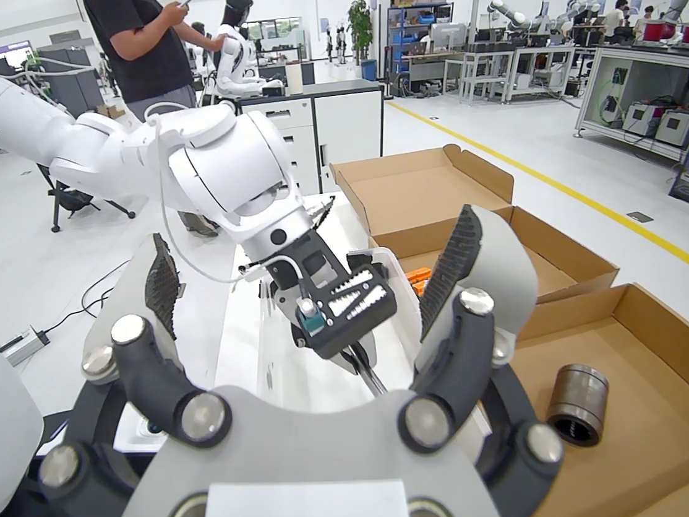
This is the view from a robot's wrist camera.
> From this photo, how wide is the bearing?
2.0 in.
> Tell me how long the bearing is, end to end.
3.2 in.
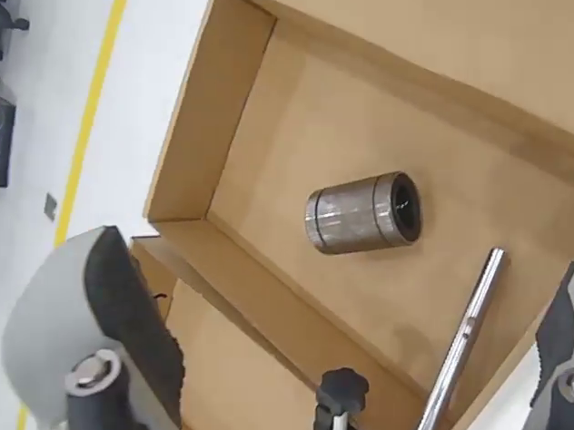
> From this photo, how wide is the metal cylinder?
1.9 in.
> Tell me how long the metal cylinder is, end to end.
3.3 in.
